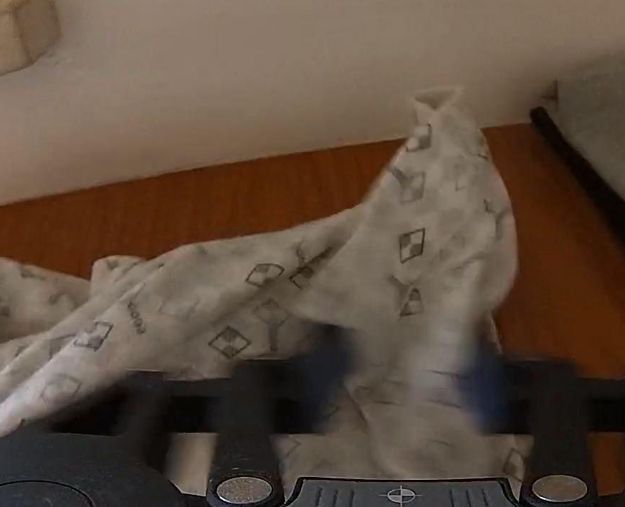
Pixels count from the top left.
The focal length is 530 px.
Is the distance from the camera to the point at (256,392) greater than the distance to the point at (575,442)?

yep

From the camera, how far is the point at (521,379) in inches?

3 inches

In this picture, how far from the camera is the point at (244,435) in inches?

3 inches

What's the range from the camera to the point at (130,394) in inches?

3 inches

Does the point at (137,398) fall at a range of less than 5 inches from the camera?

yep

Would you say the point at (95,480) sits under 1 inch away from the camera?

nope

